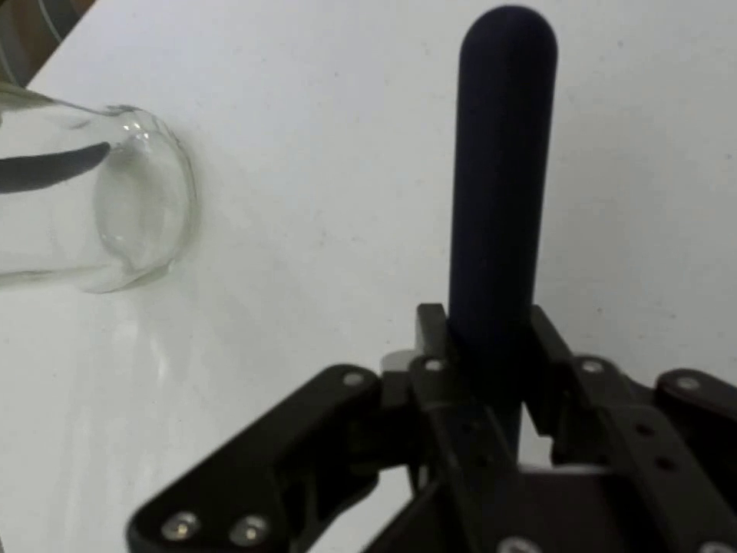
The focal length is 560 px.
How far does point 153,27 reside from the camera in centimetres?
28.1

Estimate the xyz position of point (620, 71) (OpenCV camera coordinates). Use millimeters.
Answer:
(80, -65, 176)

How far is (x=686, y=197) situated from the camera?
0.546ft

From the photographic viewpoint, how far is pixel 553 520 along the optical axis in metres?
0.080

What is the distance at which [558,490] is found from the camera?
0.090 meters

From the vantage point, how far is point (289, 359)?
246 mm

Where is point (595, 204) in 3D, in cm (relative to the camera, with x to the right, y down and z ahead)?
(7.3, -2.3, 18.0)

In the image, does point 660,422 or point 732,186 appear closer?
point 660,422

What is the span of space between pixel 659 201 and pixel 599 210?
1.8 cm

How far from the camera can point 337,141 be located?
22.9 centimetres

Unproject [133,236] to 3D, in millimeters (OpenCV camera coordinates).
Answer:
(-117, -20, 285)

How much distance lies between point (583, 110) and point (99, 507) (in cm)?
31.7

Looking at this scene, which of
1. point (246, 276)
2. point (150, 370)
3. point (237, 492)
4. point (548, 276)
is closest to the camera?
point (237, 492)

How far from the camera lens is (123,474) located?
0.308 meters

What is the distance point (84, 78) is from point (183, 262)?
12.3cm

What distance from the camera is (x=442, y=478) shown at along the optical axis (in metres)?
0.089

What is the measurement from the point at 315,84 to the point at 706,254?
158 mm

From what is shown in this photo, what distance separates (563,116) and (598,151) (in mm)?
17

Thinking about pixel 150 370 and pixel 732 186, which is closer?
pixel 732 186

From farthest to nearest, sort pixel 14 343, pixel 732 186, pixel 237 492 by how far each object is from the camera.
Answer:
pixel 14 343
pixel 732 186
pixel 237 492

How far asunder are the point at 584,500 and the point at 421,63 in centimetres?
16.7

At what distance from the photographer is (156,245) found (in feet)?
0.912
